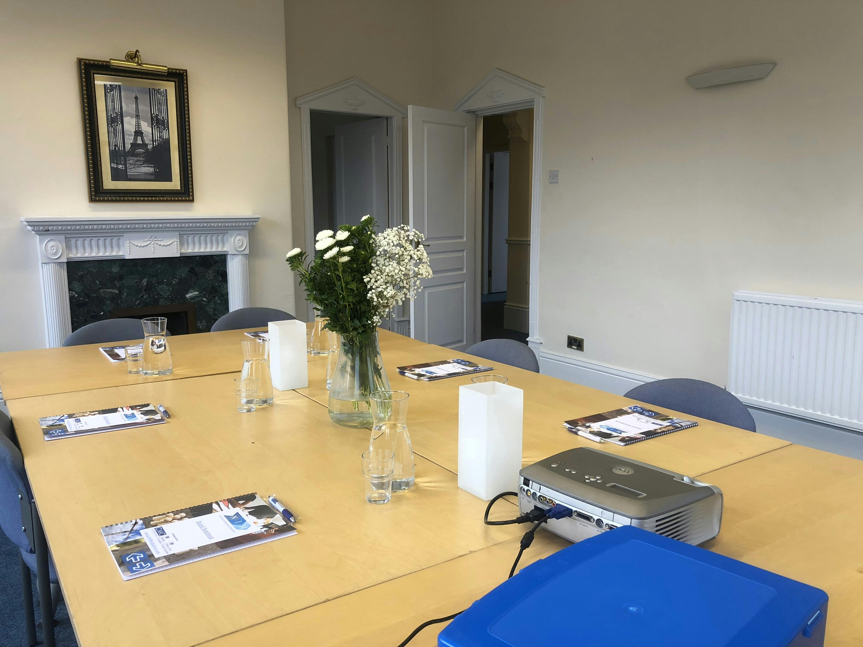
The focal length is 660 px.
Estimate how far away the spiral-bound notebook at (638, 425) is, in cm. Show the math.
Edges: (563, 425), (697, 423)
Physical span parallel to the image plane: about 35.1 cm
Span in pixels = sqrt((697 - 563)^2 + (425 - 423)^2) = 134 px
Distance = focal length * physical span / span in pixels = 660 * 35.1 / 134 = 172.9 cm
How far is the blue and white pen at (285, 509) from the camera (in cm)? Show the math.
Edges: (267, 496), (296, 522)
Physical span parallel to the image plane: about 7.0 cm
Span in pixels = sqrt((296 - 267)^2 + (522 - 496)^2) = 39 px
Distance = focal length * physical span / span in pixels = 660 * 7.0 / 39 = 118.5 cm
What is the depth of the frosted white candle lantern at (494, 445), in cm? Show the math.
Edges: (492, 376), (489, 500)
Physical span parallel to the image plane: about 23.7 cm
Span in pixels = sqrt((492 - 489)^2 + (500 - 376)^2) = 124 px
Distance = focal length * physical span / span in pixels = 660 * 23.7 / 124 = 126.1 cm
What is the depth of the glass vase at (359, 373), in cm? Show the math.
Edges: (375, 330), (354, 426)
Physical span parallel to the image plane: about 25.4 cm
Span in pixels = sqrt((375 - 354)^2 + (426 - 330)^2) = 98 px
Distance = focal length * physical span / span in pixels = 660 * 25.4 / 98 = 171.1 cm
